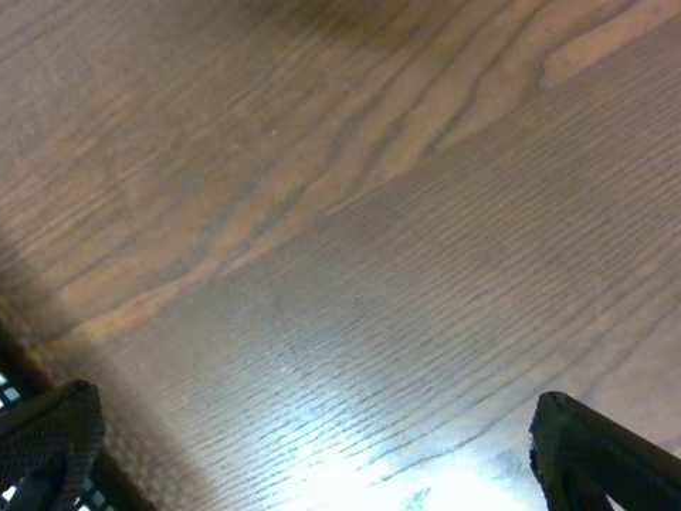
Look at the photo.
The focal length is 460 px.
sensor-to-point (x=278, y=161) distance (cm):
27.9
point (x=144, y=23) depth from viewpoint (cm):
27.3
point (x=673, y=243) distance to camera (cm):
27.7
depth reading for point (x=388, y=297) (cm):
28.4
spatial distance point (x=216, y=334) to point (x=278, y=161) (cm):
11.6
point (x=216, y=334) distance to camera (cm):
28.9
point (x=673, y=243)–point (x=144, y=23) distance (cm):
34.1
